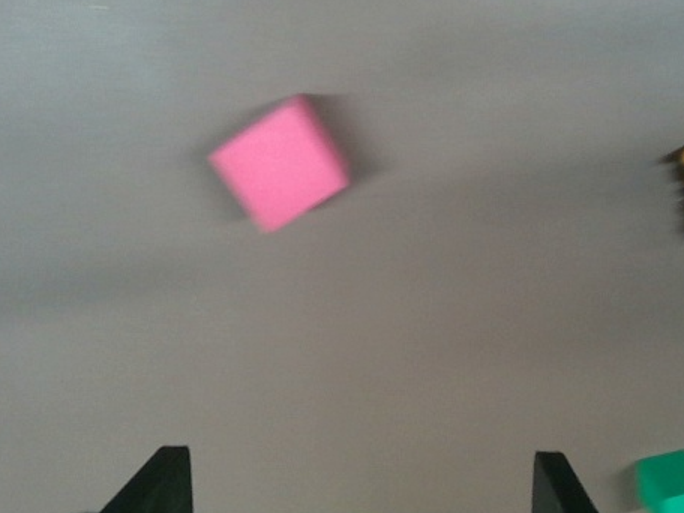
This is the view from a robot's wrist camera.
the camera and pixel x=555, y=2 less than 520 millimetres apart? Yep.
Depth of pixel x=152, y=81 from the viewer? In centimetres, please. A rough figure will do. Approx. 40 centimetres.
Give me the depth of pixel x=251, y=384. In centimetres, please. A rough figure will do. Approx. 49 centimetres.
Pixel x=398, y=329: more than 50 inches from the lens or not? Nope.
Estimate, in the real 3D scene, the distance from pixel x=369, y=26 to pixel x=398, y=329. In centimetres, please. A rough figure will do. Approx. 23 centimetres.
